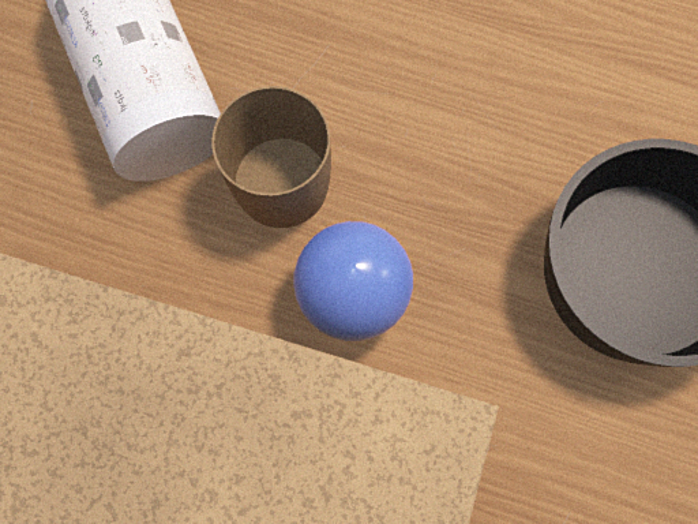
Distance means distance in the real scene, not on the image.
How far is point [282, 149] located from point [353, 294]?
About 115 millimeters
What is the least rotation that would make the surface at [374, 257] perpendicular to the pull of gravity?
About 22°
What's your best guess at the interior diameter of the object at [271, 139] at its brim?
About 55 millimeters
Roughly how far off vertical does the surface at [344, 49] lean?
About 90°
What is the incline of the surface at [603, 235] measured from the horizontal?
About 0°
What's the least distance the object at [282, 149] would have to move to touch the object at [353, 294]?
About 16 millimeters
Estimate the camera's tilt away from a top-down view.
About 15°
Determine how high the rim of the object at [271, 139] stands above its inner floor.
About 55 millimeters
